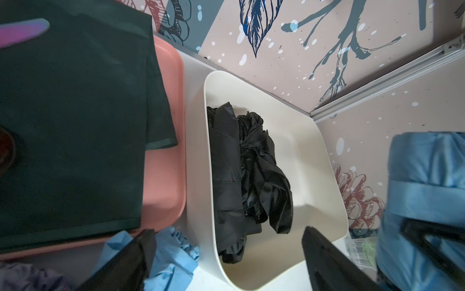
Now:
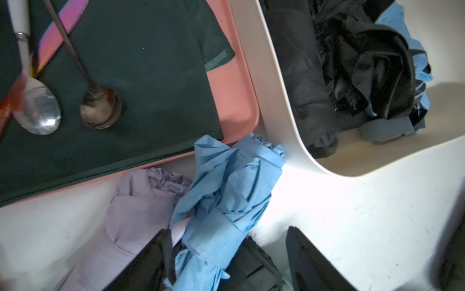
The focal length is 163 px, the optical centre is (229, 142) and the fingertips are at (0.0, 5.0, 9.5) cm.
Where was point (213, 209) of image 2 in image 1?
out of view
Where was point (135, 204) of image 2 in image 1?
out of view
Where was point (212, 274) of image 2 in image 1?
out of view
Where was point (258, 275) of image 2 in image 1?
out of view
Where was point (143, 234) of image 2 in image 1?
out of view
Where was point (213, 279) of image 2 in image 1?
out of view
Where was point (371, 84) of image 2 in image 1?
[270, 203]
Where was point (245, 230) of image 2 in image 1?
out of view
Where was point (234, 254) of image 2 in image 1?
out of view
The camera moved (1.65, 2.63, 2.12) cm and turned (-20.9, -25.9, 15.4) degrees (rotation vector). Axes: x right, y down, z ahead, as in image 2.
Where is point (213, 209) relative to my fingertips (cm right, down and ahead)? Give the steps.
Match in image 1: out of view, so can't triangulate
Depth by eye ~ 12.8 cm
Right of the camera ~ -1.3 cm
Down from the camera ~ 4.9 cm
Offset = (right, down, depth) - fingertips = (-1.3, 4.9, 12.8) - (0.0, 5.0, 9.5) = (-1.3, -0.1, 3.3) cm
Is that point where the fingertips would close? no
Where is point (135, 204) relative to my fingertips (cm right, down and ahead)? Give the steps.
Match in image 1: out of view, so can't triangulate
Depth by eye ~ 12.2 cm
Right of the camera ~ -7.0 cm
Down from the camera ~ 4.4 cm
Offset = (right, down, depth) - fingertips = (-7.0, 4.4, 12.2) - (0.0, 5.0, 9.5) = (-7.0, -0.6, 2.7) cm
Is that point where the fingertips would close? no
